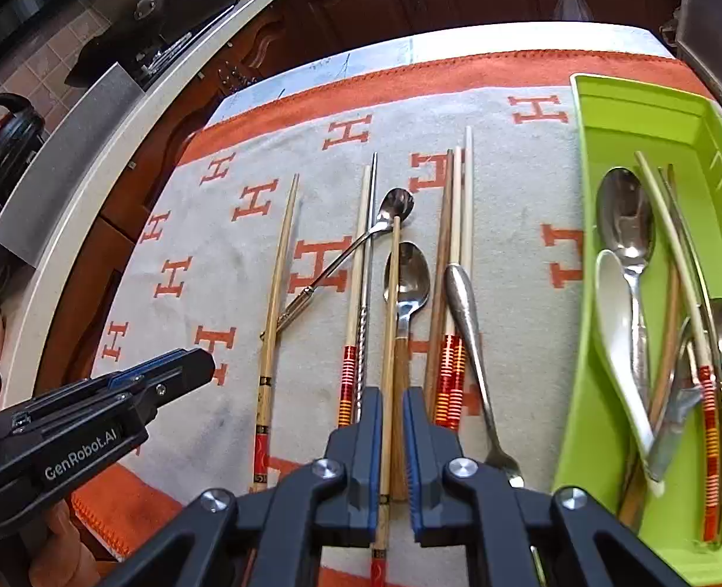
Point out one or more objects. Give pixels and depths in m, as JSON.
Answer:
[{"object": "wooden-handled spoon", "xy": [406, 274], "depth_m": 0.211}, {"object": "green tray", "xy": [653, 132], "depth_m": 0.187}, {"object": "matching chopstick", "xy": [392, 310], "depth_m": 0.201}]

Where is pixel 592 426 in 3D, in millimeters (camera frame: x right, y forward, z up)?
(111, 139, -64)

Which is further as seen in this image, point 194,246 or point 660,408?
point 194,246

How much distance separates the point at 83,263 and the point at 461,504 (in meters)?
0.514

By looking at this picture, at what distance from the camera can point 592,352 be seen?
154 millimetres

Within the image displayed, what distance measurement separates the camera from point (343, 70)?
40.5cm

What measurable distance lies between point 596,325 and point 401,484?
4.80 inches

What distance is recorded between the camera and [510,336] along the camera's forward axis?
0.588ft

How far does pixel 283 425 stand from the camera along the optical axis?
8.17 inches

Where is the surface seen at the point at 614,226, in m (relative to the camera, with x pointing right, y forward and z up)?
(0.139, 0.161, 0.039)

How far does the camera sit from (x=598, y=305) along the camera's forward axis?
0.451ft

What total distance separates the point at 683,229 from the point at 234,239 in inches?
13.44

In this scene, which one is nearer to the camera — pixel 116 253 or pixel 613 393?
pixel 613 393

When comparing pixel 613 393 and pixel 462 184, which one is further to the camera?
pixel 462 184

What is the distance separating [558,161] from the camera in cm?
21.6

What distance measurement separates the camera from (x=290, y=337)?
0.235 metres

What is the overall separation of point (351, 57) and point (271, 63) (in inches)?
17.54

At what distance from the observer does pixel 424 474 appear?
0.075m
